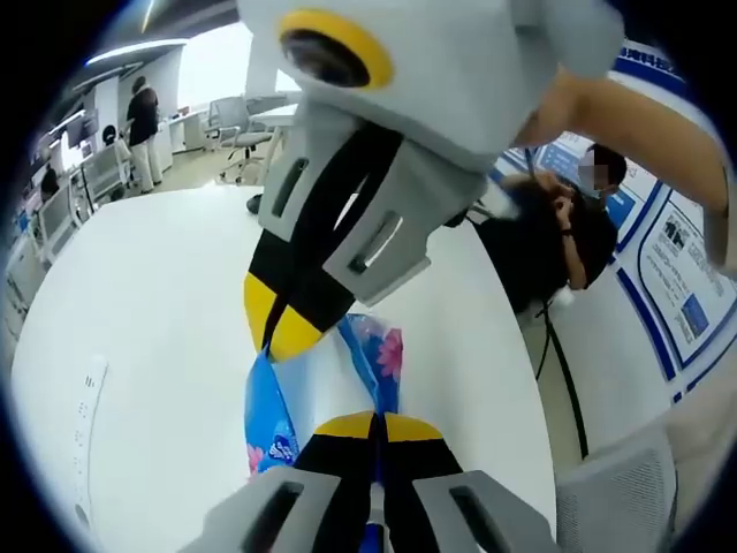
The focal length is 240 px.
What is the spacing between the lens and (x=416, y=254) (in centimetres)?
8.2

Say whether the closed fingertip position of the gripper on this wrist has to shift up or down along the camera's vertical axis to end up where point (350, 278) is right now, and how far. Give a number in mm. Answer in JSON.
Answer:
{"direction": "up", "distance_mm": 59}

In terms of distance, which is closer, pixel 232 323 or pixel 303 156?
pixel 303 156

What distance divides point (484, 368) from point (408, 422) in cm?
20.8

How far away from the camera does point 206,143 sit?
93.56 inches

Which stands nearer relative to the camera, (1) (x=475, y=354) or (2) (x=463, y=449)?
(2) (x=463, y=449)

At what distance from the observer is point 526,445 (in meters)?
0.206

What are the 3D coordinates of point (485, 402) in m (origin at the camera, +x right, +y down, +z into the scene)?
(0.118, 0.114, 0.238)

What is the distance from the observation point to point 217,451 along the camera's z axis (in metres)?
0.150

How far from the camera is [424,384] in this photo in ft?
0.792

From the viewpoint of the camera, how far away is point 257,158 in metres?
2.192

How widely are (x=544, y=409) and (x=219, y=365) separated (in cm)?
149.2

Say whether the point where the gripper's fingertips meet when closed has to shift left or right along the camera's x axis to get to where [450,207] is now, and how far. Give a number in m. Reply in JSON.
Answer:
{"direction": "right", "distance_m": 0.025}

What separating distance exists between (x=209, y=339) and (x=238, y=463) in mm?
137

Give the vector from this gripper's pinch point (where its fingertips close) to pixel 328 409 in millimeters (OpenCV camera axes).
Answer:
(-45, 49, 80)

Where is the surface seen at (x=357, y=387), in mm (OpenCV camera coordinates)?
(-22, 84, 225)

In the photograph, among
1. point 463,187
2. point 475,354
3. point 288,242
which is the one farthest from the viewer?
point 475,354

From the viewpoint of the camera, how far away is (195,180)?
1955 millimetres

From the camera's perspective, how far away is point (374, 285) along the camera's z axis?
0.089 meters

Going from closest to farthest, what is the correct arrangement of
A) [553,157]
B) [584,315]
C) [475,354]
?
[475,354] < [584,315] < [553,157]

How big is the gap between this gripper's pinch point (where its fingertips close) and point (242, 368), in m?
0.161

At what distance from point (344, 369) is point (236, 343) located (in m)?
0.120

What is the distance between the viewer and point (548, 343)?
136.4cm

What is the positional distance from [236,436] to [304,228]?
19.5cm

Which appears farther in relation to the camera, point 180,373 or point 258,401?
point 180,373

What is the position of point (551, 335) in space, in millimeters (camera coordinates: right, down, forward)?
(1210, 246, 1402)

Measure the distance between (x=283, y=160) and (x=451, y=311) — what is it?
11.10 inches
